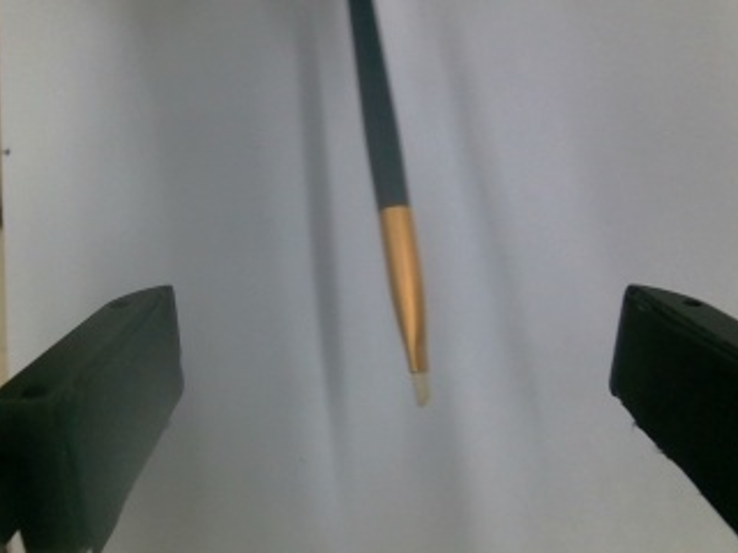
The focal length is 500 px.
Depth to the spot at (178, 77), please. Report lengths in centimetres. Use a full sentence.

The distance between the lens and the spot at (178, 77) is 17.8 cm.

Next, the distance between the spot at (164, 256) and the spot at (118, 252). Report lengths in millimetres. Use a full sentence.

The 3D distance between the spot at (164, 256) and the spot at (118, 252) comes to 17 mm.

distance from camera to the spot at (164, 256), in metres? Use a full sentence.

Measured from the camera, the spot at (164, 256) is 0.176 m away.

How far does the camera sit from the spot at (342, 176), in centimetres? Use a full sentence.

The range from the camera to the spot at (342, 176) is 18.1 cm.

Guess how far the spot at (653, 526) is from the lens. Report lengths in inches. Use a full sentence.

The z-distance from the camera to the spot at (653, 526) is 7.2 in.

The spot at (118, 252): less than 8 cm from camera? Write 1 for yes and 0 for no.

0

